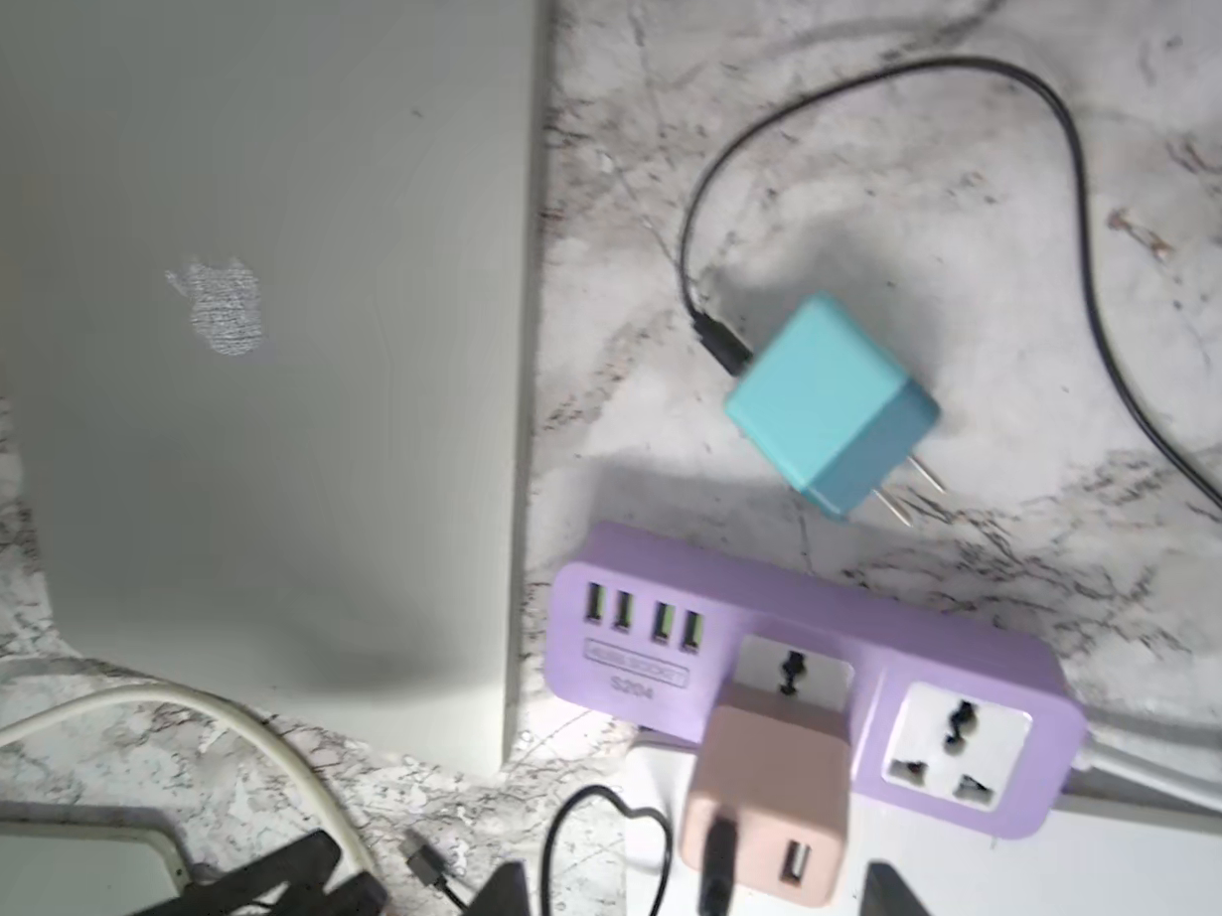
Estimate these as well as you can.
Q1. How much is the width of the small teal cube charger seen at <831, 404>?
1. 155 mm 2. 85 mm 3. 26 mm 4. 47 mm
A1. 4

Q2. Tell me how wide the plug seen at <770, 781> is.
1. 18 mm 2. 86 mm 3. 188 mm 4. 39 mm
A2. 4

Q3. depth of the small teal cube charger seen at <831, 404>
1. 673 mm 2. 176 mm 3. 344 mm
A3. 2

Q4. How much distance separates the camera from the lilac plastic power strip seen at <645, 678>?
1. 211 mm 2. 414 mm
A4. 1

